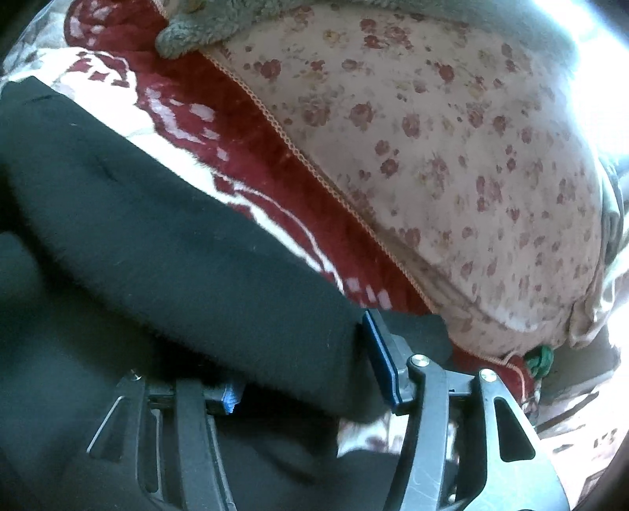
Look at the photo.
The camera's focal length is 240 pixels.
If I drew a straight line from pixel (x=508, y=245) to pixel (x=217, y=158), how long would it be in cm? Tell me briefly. About 44.2 centimeters, straight-line.
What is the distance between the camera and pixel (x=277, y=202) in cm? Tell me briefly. Looks like 20.1 centimeters.
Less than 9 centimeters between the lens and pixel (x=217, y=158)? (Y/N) N
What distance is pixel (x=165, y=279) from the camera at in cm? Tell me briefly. 6.9 centimeters from the camera.
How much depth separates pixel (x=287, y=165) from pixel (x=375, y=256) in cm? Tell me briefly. Just about 4.5 centimeters.
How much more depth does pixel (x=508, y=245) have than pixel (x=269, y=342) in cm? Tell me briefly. Around 23.1 centimeters deeper.
